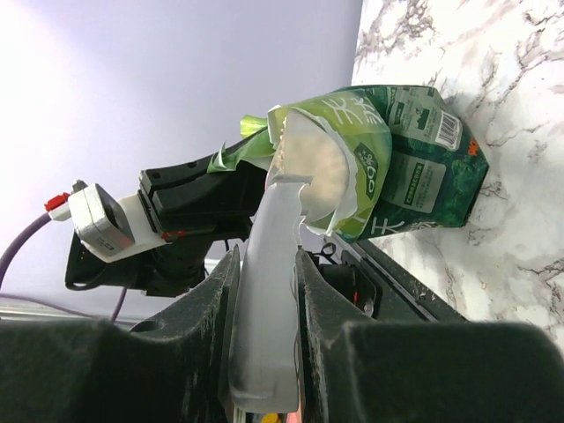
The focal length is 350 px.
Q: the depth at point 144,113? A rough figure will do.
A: 77 centimetres
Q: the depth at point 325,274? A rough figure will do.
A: 56 centimetres
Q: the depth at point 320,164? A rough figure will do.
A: 20 centimetres
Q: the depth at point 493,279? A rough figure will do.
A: 27 centimetres
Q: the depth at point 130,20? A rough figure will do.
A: 74 centimetres
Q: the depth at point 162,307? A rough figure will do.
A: 85 centimetres
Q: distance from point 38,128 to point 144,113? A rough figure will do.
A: 23 centimetres
